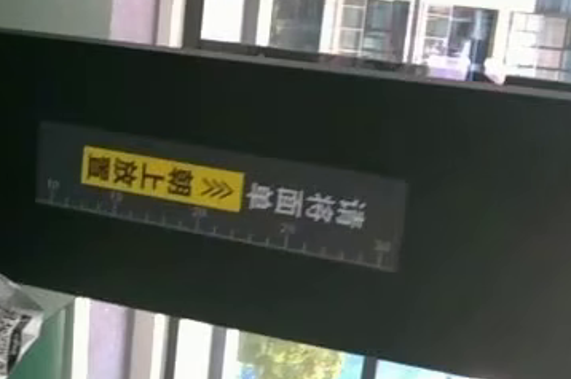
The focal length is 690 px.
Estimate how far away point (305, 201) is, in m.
0.336
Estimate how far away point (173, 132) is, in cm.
34.9
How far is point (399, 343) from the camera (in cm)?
33.2
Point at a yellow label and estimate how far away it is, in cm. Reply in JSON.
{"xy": [142, 175], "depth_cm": 35.6}
